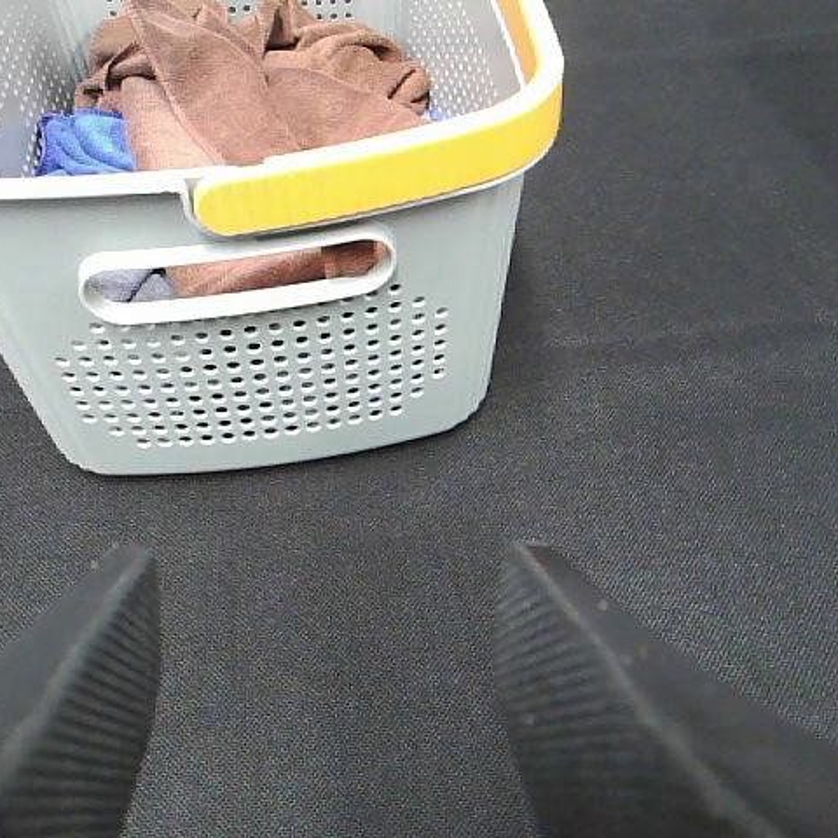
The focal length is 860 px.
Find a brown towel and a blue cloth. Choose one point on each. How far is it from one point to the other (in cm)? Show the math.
Brown towel: pixel (212, 88), depth ≈ 50.6 cm
Blue cloth: pixel (84, 140), depth ≈ 50.2 cm
Offset across the image ≈ 8.0 cm
Depth offset = 50.6 − 50.2 = 0.4 cm
Distance = √(offset across the image² + depth offset²) = √(8.0² + 0.4²) = 8.0 cm
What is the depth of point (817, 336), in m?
0.48
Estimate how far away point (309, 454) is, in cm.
43.1
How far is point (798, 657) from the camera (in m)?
0.36
